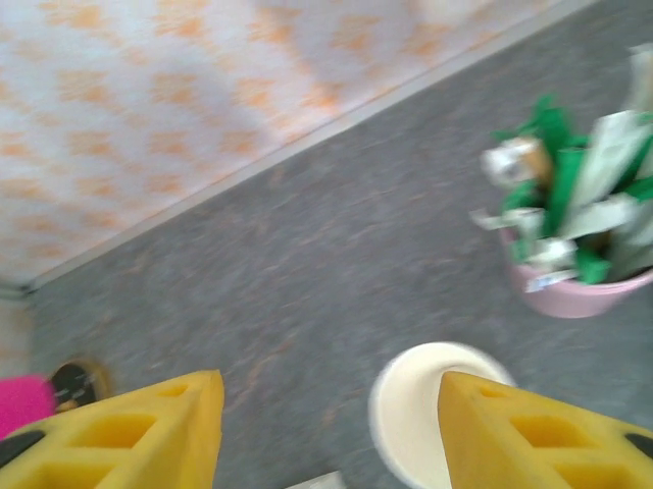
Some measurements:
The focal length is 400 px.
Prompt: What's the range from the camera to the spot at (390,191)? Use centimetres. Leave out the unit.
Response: 49.5

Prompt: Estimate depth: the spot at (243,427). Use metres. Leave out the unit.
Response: 0.489

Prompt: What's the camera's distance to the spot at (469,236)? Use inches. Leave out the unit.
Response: 17.3

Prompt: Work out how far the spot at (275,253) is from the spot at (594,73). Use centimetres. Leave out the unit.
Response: 42.7

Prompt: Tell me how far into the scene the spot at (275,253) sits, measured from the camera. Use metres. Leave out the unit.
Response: 0.539

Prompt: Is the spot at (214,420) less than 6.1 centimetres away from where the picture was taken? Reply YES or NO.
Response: NO.

